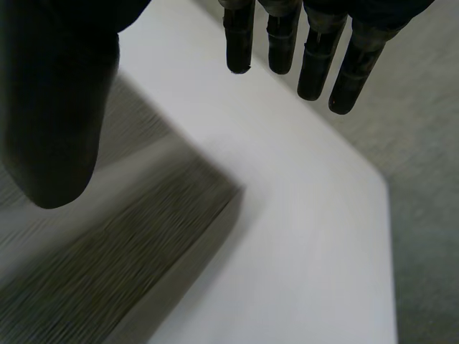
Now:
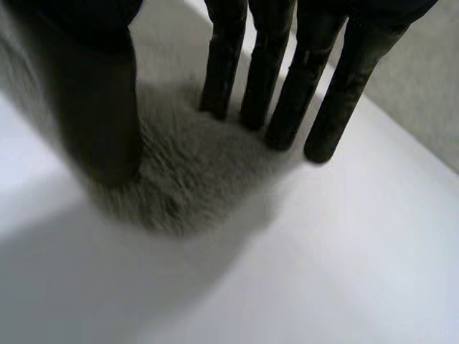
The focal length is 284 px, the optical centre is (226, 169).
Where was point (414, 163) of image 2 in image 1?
[274, 114]
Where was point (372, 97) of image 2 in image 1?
[256, 52]
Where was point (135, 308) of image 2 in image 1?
out of view
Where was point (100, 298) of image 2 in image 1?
out of view
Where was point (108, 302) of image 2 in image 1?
out of view
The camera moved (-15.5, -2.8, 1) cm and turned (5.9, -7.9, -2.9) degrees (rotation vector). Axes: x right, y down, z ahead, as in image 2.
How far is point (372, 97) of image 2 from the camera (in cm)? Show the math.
In image 1: (256, 52)
Lens distortion: small
Without the rotation = (256, 52) rotated by (-5.9, 7.9, 2.9) degrees = (300, 85)
Shift in x = 300 - 372 = -72 px
Pixels from centre = 300 - 226 = 74 px
Depth = (focal length · move right - pixels from centre · move ahead) / shift = (284 · (-15.5) - 74 · 1) / (-72) = (-4402 - 74) / (-72) = -4476 / (-72) = 62.2 cm
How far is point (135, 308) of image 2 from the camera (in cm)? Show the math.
In image 1: out of view, so can't triangulate
Estimated depth ≈ 11.3 cm
